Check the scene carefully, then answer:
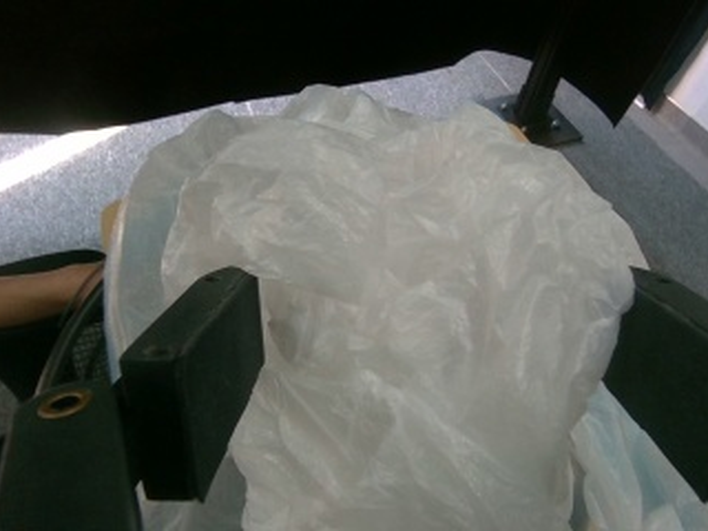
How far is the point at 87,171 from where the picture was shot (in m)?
1.518

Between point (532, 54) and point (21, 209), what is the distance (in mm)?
1699

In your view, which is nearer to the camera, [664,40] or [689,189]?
[664,40]

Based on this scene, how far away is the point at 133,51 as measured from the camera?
121.6cm

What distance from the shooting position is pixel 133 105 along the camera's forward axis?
1323 mm

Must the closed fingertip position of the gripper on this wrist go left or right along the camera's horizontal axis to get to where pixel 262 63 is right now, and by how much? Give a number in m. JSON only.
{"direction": "left", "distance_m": 0.270}

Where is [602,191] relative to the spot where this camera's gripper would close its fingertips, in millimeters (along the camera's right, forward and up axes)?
(834, 1472, 260)

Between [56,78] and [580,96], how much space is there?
5.929 ft

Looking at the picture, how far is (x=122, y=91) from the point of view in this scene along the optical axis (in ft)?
4.216

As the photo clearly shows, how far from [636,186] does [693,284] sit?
40.8cm

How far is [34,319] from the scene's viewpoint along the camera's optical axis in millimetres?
474

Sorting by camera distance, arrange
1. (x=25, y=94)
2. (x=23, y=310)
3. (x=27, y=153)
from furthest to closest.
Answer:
1. (x=27, y=153)
2. (x=25, y=94)
3. (x=23, y=310)

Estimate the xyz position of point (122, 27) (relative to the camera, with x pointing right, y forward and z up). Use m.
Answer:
(-0.543, 1.165, 0.562)

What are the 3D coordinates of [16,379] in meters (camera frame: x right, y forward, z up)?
(-0.379, 0.566, -0.129)

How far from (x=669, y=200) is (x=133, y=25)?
5.539ft

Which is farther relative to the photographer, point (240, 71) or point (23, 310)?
point (240, 71)

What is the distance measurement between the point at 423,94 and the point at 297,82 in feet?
1.887

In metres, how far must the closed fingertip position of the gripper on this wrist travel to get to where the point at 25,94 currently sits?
1.437

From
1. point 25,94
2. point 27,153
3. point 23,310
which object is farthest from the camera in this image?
point 27,153

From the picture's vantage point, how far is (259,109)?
1.753 metres

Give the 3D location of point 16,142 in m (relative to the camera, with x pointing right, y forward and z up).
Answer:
(-1.059, 1.579, 0.387)

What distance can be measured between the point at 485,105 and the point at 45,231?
4.924 feet

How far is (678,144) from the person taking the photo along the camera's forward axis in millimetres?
1751

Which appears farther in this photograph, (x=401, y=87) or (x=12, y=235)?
(x=401, y=87)

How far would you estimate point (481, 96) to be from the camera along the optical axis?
1.822m

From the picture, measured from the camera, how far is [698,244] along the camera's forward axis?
4.797 ft
